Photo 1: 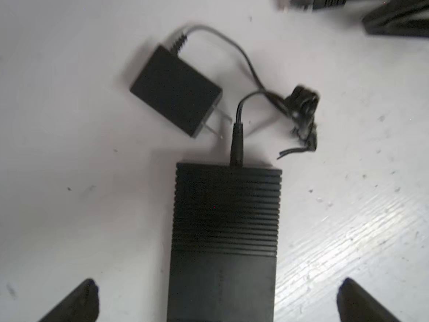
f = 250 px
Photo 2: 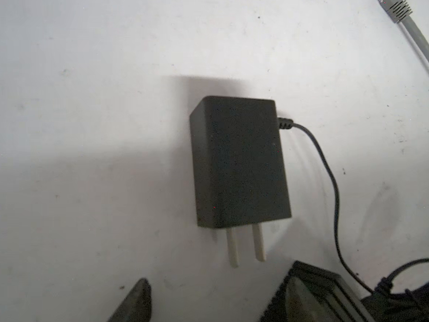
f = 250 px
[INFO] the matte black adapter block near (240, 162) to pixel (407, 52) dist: 7.9 inches
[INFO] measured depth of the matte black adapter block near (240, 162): 3.8 inches
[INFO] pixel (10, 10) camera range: 3.9 inches
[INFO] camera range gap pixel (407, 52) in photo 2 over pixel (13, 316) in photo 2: 4.5 inches
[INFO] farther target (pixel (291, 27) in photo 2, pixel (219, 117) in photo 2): Pixel (291, 27) in photo 2
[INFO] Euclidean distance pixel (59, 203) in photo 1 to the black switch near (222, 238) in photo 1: 4.7 inches
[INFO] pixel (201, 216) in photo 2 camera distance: 4.2 inches
